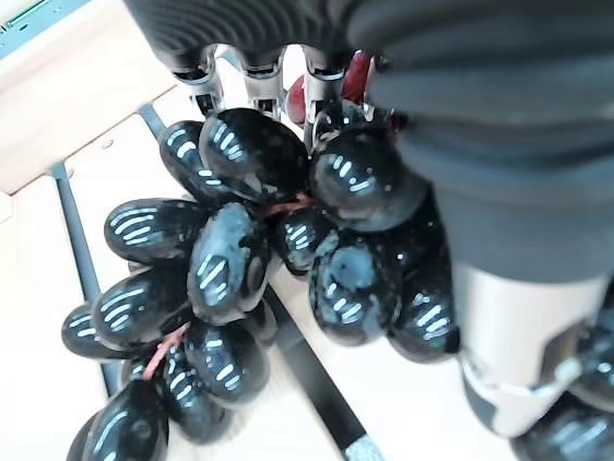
| pixel 138,427 camera range | 0.085 metres |
| pixel 82,146 camera distance | 0.252 metres |
| depth to pixel 303,43 | 0.066 metres |
| range pixel 303,43 to pixel 82,146 | 0.247 metres |
| pixel 94,342 range from camera | 0.100 metres |
| which farther pixel 523,181 or pixel 326,356 | pixel 326,356 |
